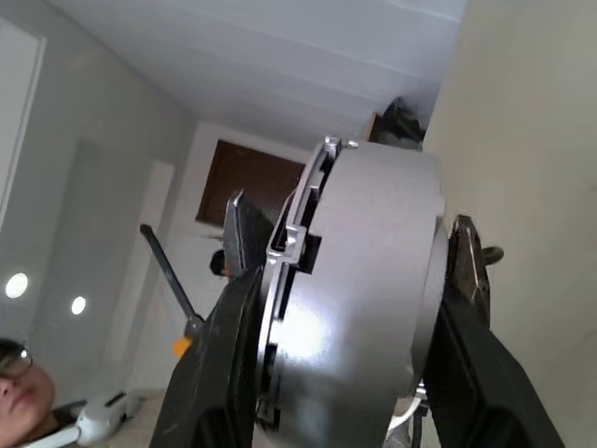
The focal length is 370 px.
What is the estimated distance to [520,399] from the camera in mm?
61

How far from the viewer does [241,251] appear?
0.116 m

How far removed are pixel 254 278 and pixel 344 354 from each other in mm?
26

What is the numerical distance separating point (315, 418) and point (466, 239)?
56 mm

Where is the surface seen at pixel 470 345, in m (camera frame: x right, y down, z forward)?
(0.033, 0.023, 0.068)

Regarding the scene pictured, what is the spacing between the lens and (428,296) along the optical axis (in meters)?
0.075

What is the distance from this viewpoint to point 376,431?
7.2cm

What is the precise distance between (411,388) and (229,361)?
0.036m

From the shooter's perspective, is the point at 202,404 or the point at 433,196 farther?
the point at 433,196

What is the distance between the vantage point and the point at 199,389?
62mm

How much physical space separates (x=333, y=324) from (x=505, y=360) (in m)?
0.032

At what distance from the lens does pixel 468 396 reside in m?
0.065

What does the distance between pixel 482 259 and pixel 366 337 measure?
0.123ft

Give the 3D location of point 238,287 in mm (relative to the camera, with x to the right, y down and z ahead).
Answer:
(-12, 14, 81)

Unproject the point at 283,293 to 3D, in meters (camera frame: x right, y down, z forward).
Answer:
(-0.002, 0.014, 0.077)

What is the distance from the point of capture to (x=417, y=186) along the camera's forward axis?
0.281 ft

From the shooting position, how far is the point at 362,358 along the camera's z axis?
0.236ft

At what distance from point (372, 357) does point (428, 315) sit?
1.4 cm

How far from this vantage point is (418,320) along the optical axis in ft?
0.242
